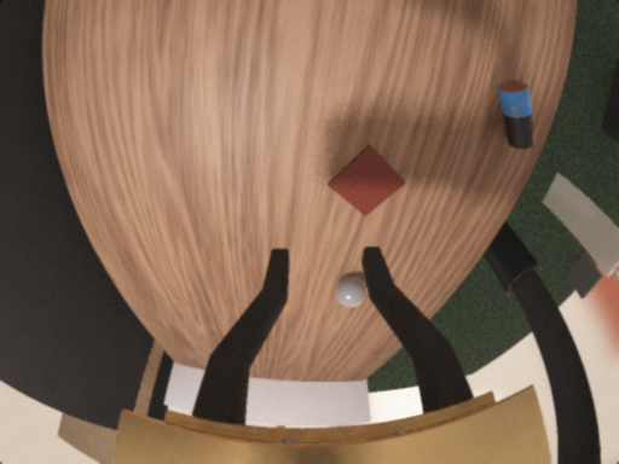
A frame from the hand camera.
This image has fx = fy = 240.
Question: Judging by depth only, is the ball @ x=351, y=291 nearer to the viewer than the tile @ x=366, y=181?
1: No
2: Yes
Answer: 1

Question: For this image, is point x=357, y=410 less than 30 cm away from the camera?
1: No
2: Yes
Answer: 1

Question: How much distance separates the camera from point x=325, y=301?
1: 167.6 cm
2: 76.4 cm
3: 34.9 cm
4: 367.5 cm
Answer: 3

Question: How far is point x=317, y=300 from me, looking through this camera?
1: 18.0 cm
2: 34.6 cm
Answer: 2

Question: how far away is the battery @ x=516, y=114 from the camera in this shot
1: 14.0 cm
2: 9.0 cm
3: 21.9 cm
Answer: 1

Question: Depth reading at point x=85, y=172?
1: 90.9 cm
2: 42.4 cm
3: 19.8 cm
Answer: 3

